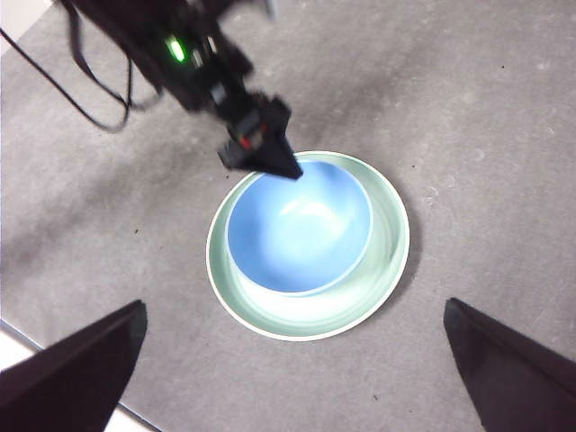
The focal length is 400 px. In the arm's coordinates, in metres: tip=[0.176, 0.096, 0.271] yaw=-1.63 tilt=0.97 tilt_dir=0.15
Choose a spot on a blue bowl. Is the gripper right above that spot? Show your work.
Blue bowl: pixel (299, 234)
Going straight down, the gripper lands at: (378, 414)
Offset right in the image ≈ -0.063 m
Offset up in the image ≈ 0.168 m
Image right, in the arm's axes = (cos(yaw), sin(yaw)) = (cos(-1.63), sin(-1.63)) = (-0.059, -0.998)
Image up, in the arm's axes = (-sin(yaw), cos(yaw)) = (0.998, -0.059)
Move = offset right × image right + offset up × image up = -0.063 × (-0.059, -0.998) + 0.168 × (0.998, -0.059) = (0.171, 0.053) m
New position = tip + move = (0.176, 0.096) + (0.171, 0.053) = (0.347, 0.149) m
Length of the move = √(0.171² + 0.053²) = 0.179 m
Lined up (within 0.02 m)? 0.179 ≥ 0.02, so no
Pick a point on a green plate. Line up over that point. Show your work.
Green plate: pixel (325, 314)
Going straight down, the gripper lands at: (378, 414)
Offset right in the image ≈ -0.040 m
Offset up in the image ≈ 0.083 m
Image right, in the arm's axes = (cos(yaw), sin(yaw)) = (cos(-1.63), sin(-1.63)) = (-0.059, -0.998)
Image up, in the arm's axes = (-sin(yaw), cos(yaw)) = (0.998, -0.059)
Move = offset right × image right + offset up × image up = -0.040 × (-0.059, -0.998) + 0.083 × (0.998, -0.059) = (0.085, 0.035) m
New position = tip + move = (0.176, 0.096) + (0.085, 0.035) = (0.261, 0.131) m
Length of the move = √(0.085² + 0.035²) = 0.092 m
Lined up before the move (within 0.02 m)? 0.092 ≥ 0.02, so no
